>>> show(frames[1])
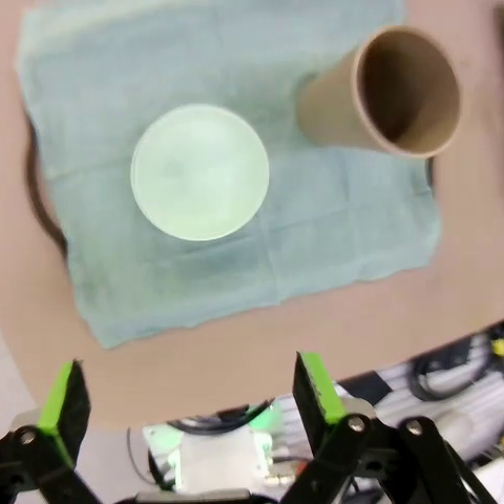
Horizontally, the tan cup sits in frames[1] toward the right.
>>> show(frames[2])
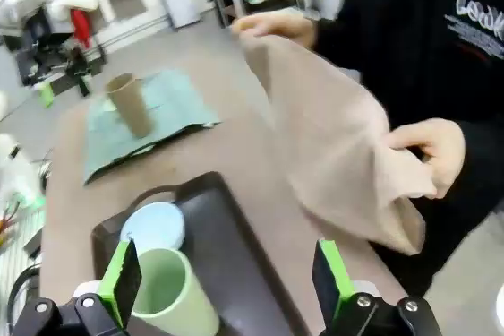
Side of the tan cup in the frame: left.
